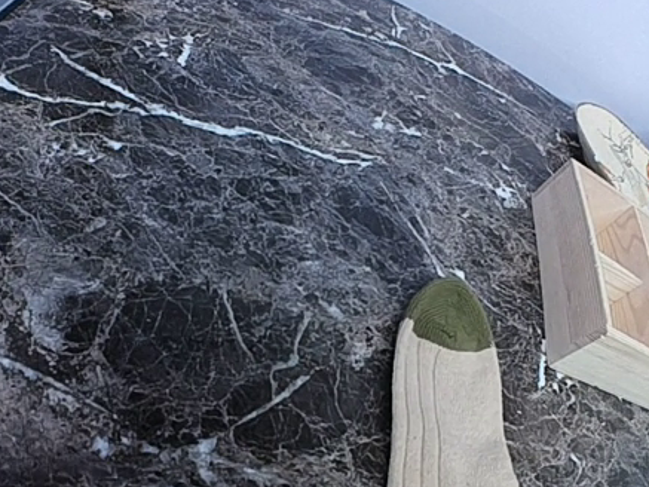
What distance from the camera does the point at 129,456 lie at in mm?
182

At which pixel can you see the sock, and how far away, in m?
[449, 438], 0.240 m

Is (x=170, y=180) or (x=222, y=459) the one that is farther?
(x=170, y=180)

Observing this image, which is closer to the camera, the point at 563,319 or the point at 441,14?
the point at 563,319

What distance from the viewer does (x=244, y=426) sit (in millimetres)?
209

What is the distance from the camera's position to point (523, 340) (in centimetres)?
31.1

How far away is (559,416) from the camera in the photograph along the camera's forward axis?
0.951 feet

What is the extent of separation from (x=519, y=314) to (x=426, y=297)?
9.0 cm

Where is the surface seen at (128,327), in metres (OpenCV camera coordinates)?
(-0.087, 0.037, 0.212)

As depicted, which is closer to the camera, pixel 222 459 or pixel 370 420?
pixel 222 459

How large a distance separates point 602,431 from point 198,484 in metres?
0.27

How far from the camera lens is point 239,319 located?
0.24m

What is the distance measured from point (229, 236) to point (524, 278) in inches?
8.37

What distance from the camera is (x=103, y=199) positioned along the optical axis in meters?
0.24

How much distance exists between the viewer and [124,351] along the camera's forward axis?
8.08 inches

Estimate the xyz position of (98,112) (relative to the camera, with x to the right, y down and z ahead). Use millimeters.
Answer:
(-130, -79, 271)

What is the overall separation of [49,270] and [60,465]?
8.9 cm

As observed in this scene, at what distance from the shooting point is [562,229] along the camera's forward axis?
13.80 inches
